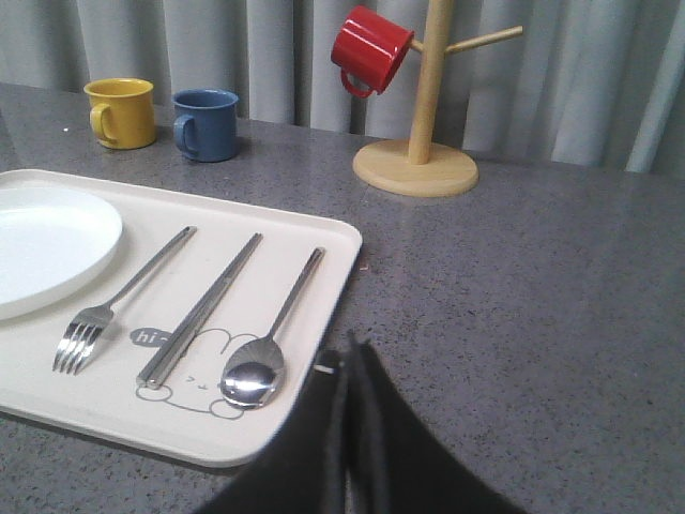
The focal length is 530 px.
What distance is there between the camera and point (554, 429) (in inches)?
12.35

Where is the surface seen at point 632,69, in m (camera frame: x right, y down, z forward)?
(0.346, -0.207, 0.629)

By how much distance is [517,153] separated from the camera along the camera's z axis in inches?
27.88

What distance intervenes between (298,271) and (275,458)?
36.4cm

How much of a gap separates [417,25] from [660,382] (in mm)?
500

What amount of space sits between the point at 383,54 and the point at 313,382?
20.14 inches

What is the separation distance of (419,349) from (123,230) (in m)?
0.282

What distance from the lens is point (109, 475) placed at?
274 mm

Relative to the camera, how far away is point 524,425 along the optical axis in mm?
316

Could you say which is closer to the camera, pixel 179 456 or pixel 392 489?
pixel 392 489

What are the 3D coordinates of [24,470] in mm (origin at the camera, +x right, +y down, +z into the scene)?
(-163, 117, 274)

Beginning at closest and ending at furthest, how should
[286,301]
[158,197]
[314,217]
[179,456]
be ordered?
[179,456], [286,301], [314,217], [158,197]

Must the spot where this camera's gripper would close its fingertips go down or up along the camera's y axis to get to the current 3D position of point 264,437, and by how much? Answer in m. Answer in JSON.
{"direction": "down", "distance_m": 0.076}

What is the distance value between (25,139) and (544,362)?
620mm

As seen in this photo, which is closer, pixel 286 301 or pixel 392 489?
pixel 392 489

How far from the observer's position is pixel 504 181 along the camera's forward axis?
0.618 meters

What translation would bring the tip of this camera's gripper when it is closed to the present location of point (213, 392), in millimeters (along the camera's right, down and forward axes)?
(-80, 58, 206)

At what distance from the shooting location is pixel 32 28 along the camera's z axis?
0.796 meters

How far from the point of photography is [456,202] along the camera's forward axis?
1.853 ft

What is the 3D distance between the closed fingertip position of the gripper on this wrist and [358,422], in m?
0.031

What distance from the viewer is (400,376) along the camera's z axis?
1.128 feet

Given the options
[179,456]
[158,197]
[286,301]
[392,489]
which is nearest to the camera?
[392,489]

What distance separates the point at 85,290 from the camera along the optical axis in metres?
0.396

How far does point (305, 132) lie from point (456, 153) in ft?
0.678

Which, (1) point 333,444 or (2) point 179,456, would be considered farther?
(2) point 179,456

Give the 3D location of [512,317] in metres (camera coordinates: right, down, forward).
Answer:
(0.131, 0.055, 0.402)

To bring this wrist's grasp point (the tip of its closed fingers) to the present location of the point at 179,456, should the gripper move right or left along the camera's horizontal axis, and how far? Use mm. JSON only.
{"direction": "left", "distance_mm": 87}
